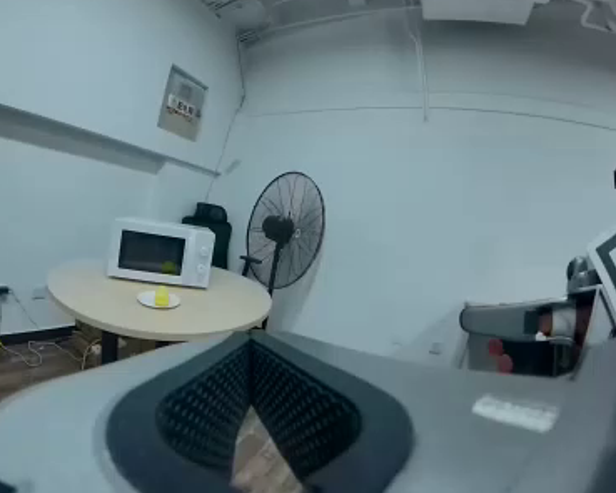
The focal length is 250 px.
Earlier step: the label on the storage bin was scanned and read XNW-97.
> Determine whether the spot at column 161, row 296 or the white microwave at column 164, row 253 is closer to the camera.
The spot at column 161, row 296, I think.
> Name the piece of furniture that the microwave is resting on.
A round table.
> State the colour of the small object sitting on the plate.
The small object on the plate is yellow.
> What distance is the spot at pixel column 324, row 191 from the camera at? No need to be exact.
Somewhere near 7 ft.
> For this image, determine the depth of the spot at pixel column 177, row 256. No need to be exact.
The camera is 3 ft from the spot at pixel column 177, row 256.
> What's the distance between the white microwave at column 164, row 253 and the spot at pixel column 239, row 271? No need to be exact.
My estimate is 5 ft.
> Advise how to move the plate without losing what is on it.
Keep the plate level and move it slowly so the item on top doesn't slide off.
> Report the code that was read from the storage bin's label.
The storage bin's label read XNW-97.
